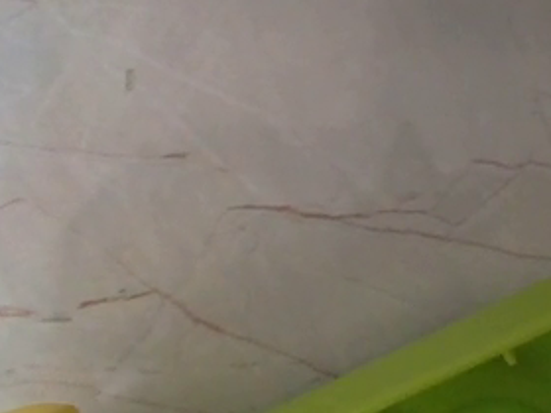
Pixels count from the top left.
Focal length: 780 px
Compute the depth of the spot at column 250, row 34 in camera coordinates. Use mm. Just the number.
84

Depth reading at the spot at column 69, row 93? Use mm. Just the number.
90

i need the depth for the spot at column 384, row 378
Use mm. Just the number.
86

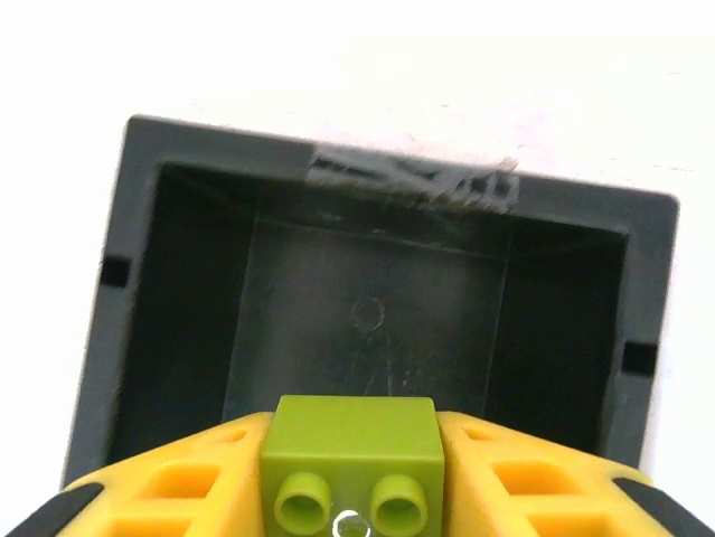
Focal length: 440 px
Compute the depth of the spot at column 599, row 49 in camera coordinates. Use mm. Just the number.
170

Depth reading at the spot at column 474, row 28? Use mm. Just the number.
172

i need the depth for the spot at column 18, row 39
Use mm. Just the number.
177

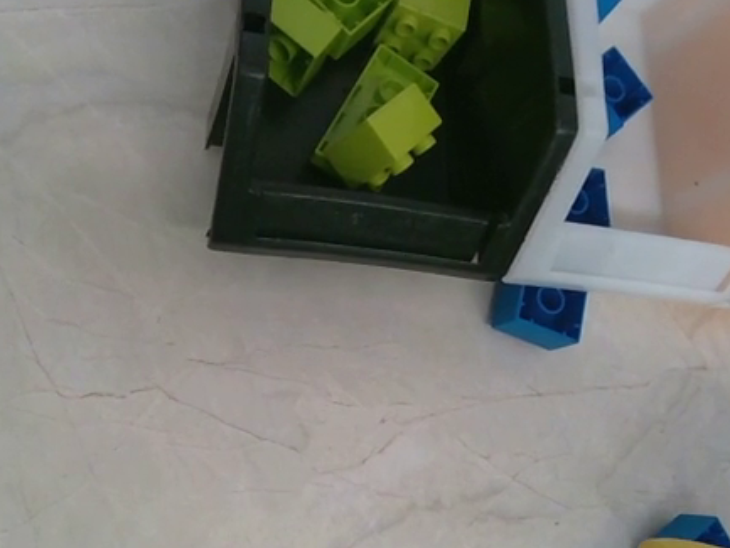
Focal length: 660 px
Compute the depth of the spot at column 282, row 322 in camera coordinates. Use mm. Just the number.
266

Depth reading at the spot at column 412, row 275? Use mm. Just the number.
294

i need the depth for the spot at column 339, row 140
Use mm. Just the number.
263

